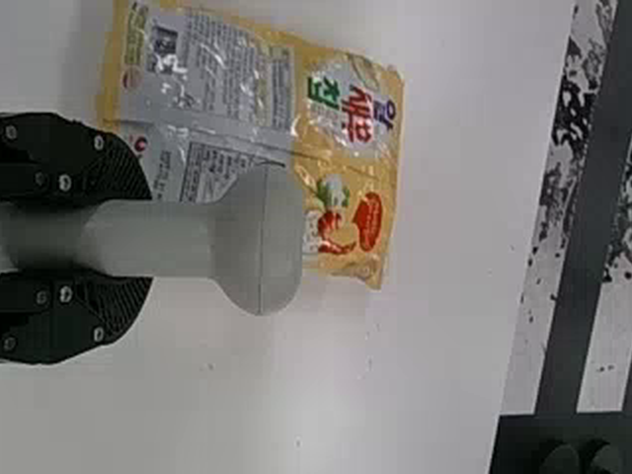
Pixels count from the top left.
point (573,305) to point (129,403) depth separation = 5.4 feet
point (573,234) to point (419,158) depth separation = 4.9 feet
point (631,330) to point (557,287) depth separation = 1.1 feet
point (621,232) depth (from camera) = 6.9 feet
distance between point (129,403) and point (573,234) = 6.7 feet
